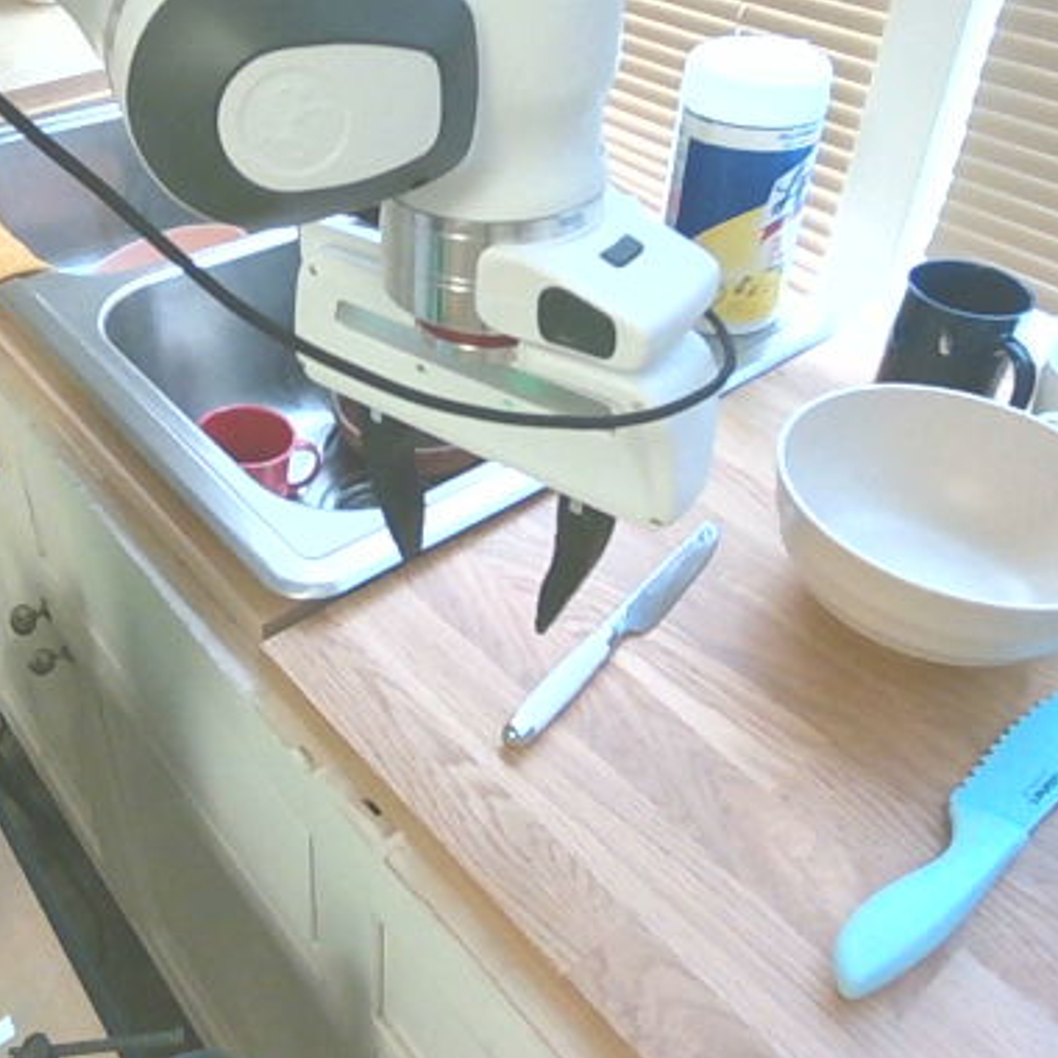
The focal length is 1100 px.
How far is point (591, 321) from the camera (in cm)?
38.7
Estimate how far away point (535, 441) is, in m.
0.45
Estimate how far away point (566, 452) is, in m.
0.45
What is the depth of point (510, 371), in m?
0.45
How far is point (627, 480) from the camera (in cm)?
43.1
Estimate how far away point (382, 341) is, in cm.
48.8
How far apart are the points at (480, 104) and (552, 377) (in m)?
0.12
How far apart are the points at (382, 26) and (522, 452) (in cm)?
19.9
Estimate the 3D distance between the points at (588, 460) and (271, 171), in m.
0.18
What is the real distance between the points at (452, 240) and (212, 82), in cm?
11.3
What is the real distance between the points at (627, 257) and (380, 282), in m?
0.11
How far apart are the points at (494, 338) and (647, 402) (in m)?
0.07
